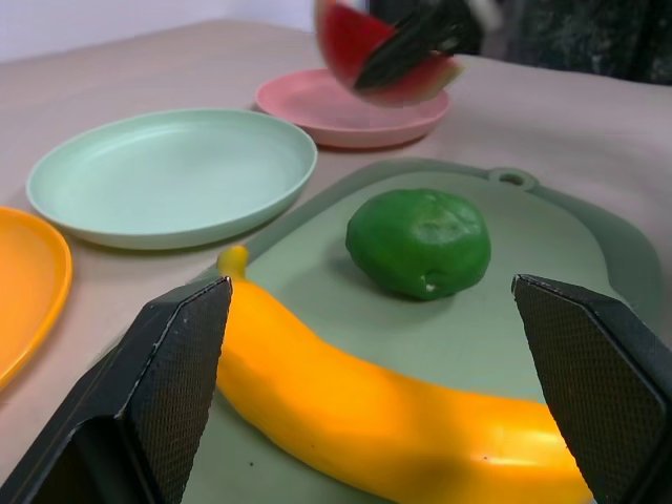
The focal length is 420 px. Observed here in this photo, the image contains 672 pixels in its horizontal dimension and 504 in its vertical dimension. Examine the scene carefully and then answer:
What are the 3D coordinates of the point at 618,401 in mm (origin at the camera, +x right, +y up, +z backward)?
(45, -23, -65)

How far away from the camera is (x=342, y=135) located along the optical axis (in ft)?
1.154

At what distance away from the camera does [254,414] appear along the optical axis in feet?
0.482

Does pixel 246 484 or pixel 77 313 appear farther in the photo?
pixel 77 313

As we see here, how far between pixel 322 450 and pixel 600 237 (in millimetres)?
231

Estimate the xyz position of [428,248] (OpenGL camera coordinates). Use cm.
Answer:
(4.4, 0.3, -19.5)

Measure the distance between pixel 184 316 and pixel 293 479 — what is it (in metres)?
0.102

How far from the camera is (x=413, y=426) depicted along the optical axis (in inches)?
5.18

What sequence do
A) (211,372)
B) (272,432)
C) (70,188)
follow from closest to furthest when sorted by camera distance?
(211,372) < (272,432) < (70,188)

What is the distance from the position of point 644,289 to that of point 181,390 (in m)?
0.249

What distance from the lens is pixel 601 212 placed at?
288mm

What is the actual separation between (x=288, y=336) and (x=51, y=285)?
14.6 centimetres

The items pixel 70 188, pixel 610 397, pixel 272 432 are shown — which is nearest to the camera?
pixel 610 397

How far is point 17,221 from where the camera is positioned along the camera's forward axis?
9.66 inches

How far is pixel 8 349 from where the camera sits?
0.614ft

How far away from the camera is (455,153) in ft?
1.191

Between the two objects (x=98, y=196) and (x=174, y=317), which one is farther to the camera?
(x=98, y=196)

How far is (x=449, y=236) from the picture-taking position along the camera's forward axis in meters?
0.196

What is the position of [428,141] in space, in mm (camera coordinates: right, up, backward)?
(86, 105, -384)

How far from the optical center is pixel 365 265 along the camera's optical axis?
0.213 meters

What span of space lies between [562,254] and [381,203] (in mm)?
125

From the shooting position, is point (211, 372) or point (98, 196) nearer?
point (211, 372)

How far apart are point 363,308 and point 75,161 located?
26.1 centimetres
